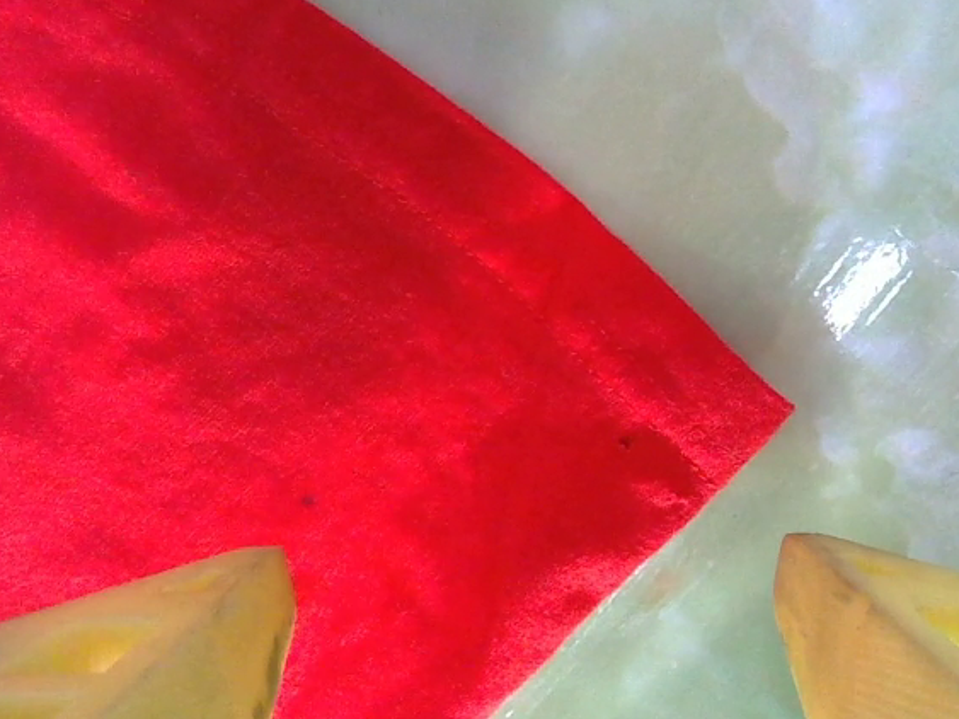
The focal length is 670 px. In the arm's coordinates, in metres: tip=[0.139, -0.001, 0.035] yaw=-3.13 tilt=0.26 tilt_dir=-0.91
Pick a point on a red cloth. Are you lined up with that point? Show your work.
Red cloth: pixel (287, 309)
Going straight down, the gripper lands at: (555, 488)
Gap right in the picture: about -0.047 m
Gap up in the picture: about 0.033 m
Picture right, in the arm's axes = (cos(yaw), sin(yaw)) = (cos(-3.13), sin(-3.13)) = (-1.000, -0.012)
Picture up, in the arm's axes = (-sin(yaw), cos(yaw)) = (0.012, -1.000)
Move = gap right * picture right + gap up * picture up = -0.047 * (-1.000, -0.012) + 0.033 * (0.012, -1.000) = (0.047, -0.032) m
Goal = tip + move = (0.139, -0.001) + (0.047, -0.032) = (0.186, -0.033) m
Length of the move = sqrt(0.047^2 + (-0.032)^2) = 0.057 m
Lined up (within 0.02 m)? 0.057 >= 0.02, so no
